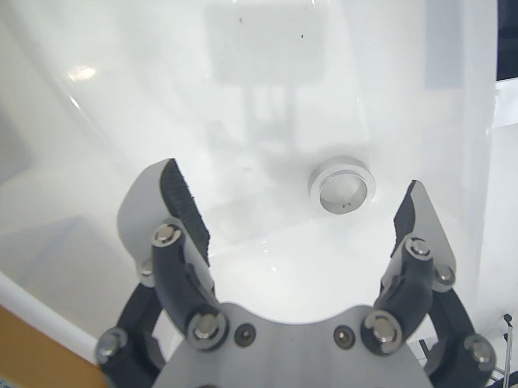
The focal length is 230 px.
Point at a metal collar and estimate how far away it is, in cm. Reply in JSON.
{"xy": [341, 168], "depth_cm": 16.4}
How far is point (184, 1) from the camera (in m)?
0.12
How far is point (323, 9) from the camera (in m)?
0.13
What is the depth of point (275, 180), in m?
0.18
